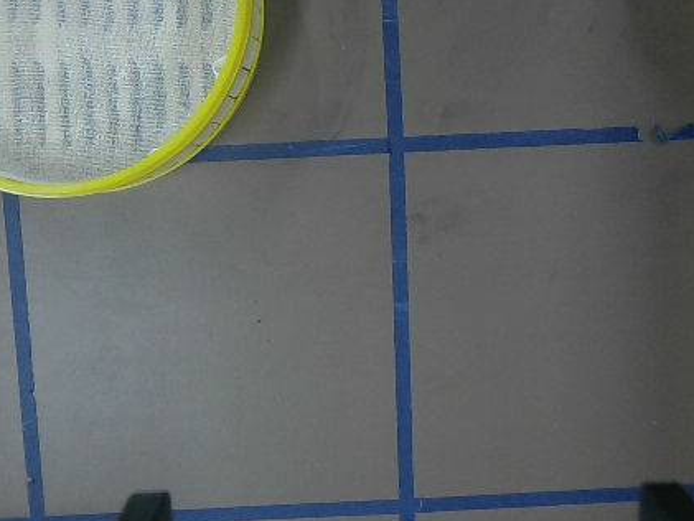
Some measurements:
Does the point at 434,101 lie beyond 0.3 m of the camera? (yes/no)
yes

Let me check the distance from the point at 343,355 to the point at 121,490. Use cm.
around 17.3 cm

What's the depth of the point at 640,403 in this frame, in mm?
around 506 mm

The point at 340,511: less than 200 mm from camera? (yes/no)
no

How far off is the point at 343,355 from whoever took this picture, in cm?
around 49.8 cm

